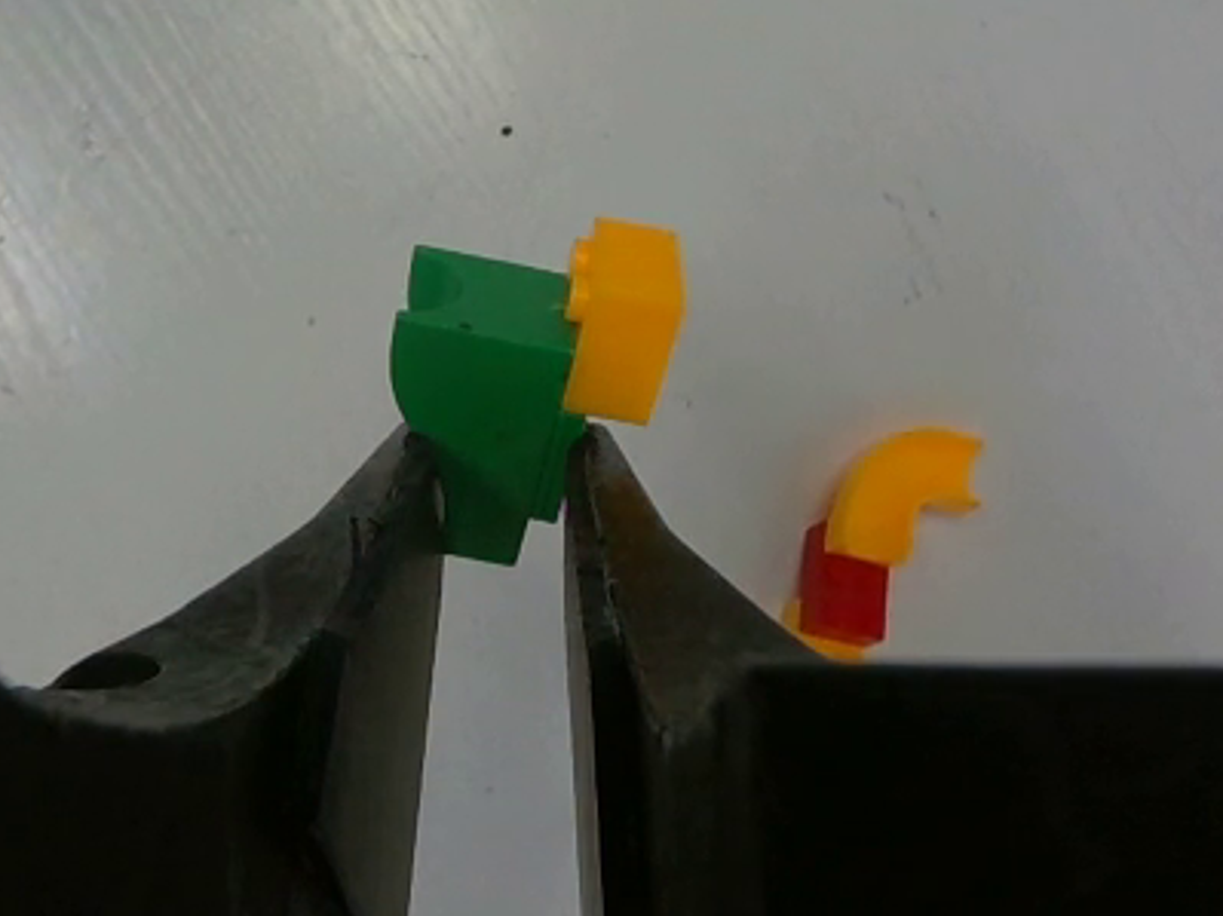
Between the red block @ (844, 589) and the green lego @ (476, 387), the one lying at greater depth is the red block.
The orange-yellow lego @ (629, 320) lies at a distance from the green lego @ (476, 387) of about 1.9cm.
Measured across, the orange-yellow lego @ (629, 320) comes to 1.2cm.
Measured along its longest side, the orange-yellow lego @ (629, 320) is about 2.2cm.
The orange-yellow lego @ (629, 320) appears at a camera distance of 13.1cm.
